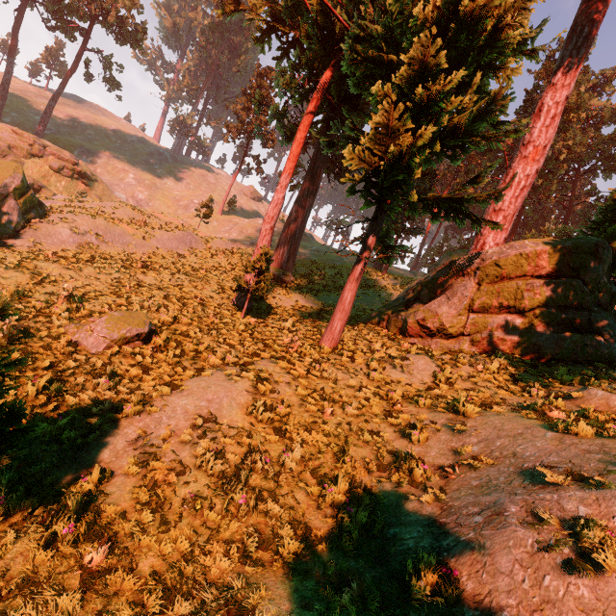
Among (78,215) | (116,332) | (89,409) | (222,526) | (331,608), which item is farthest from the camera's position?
(78,215)

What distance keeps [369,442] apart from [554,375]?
8284mm

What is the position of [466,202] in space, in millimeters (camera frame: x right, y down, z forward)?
(6056, -4031, 11781)

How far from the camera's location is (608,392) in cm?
813

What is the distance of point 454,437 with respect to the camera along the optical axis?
20.8 ft

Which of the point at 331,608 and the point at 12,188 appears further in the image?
the point at 12,188

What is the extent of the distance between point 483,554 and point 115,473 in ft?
19.3

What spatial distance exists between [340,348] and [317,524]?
7.75 meters

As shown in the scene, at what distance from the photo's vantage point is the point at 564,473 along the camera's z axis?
4.50 m

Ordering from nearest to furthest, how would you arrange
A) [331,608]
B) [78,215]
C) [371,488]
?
1. [331,608]
2. [371,488]
3. [78,215]

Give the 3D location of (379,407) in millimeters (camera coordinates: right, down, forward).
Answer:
(1809, 2513, 7770)

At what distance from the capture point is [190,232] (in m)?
25.7

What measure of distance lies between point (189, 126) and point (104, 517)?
8194cm

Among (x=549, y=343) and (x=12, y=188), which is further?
(x=12, y=188)

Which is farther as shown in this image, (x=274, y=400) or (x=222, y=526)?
(x=274, y=400)

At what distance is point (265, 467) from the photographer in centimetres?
559

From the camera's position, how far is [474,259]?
13984 millimetres

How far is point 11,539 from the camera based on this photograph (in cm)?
427

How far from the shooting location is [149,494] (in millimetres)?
5105

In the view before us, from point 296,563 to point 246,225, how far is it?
49.5 m

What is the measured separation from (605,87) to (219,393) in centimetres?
6651

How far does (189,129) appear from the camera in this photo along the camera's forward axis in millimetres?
72312

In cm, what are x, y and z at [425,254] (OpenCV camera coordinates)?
(2472, -1120, 6456)
